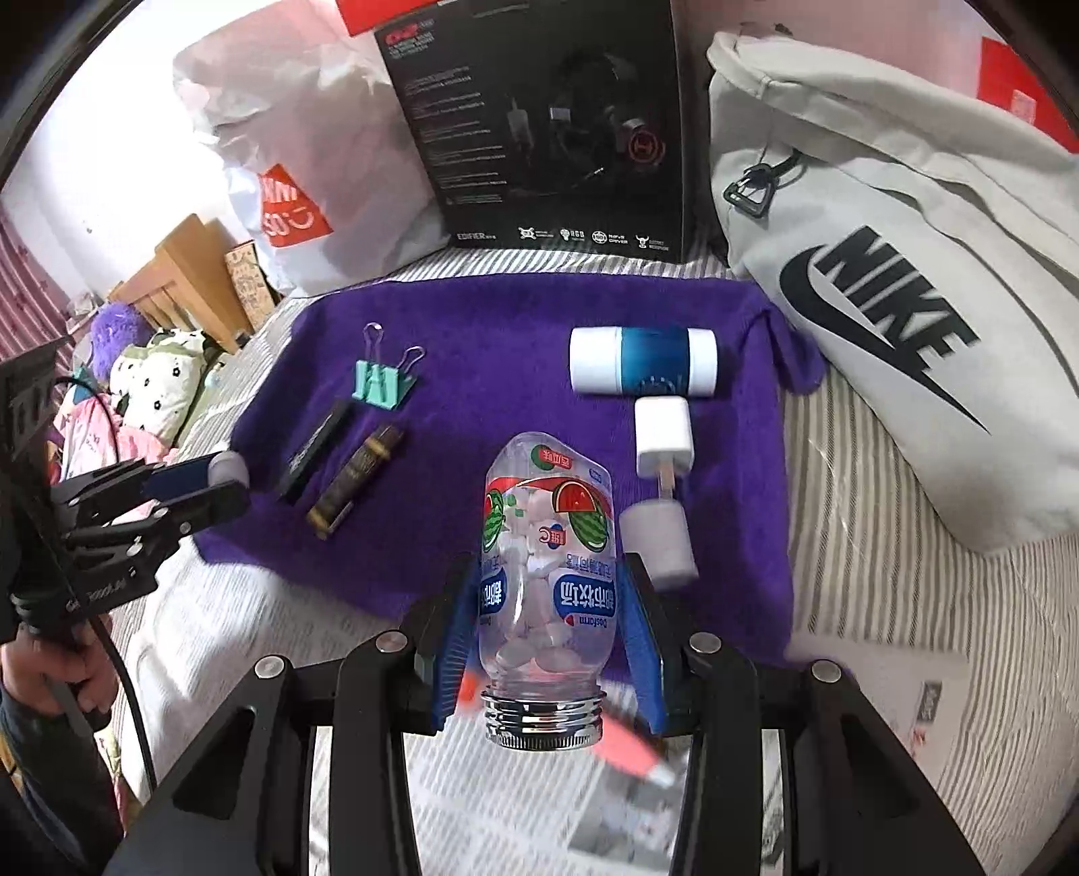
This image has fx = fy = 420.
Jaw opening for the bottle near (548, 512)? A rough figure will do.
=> 34 mm.
